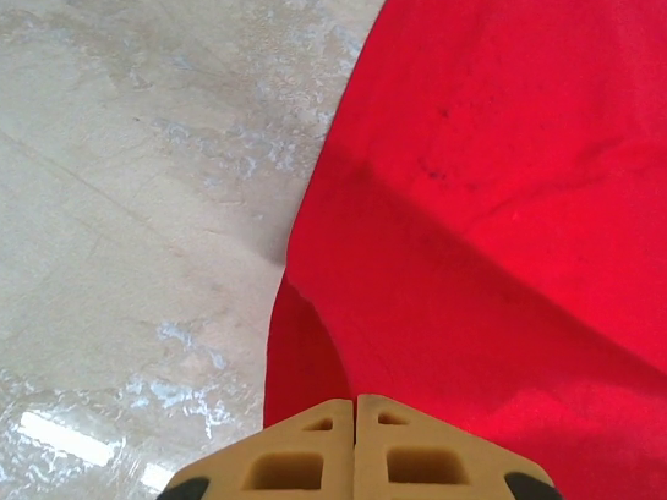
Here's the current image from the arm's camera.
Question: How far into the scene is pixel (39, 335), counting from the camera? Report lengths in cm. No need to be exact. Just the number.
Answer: 23

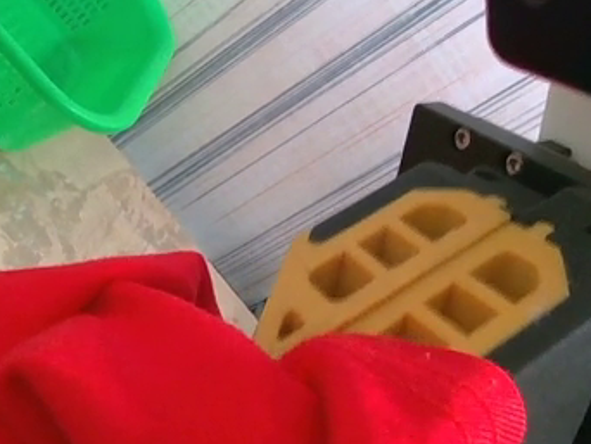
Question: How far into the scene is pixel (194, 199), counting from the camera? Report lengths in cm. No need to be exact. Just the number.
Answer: 73

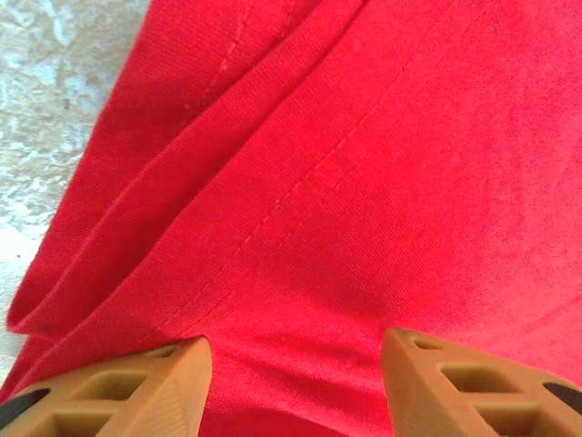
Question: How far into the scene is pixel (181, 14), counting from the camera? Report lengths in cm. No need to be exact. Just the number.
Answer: 6

